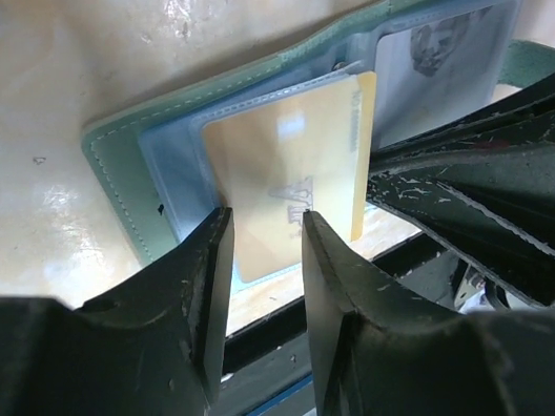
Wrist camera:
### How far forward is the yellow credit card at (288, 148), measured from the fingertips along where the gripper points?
approx. 0.014 m

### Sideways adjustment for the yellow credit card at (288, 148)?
right 0.008 m

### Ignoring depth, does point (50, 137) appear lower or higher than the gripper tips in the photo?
higher

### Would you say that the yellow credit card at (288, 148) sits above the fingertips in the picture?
yes

